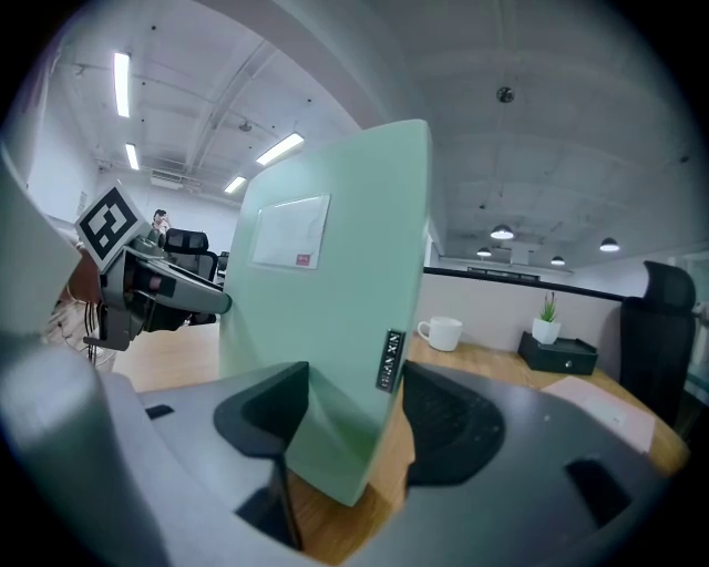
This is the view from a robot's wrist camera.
Input: Tell me how far into the scene the case @ (334, 322) sits, measured from the camera. No need to be exact.
Output: 92 millimeters
Input: What's the distance from my viewpoint to the spot at pixel (425, 163)? No need to be exact.
Output: 76 millimeters
Input: How far away from the viewer does the spot at pixel (219, 217) sit? No need to be exact.
Output: 4134 millimeters
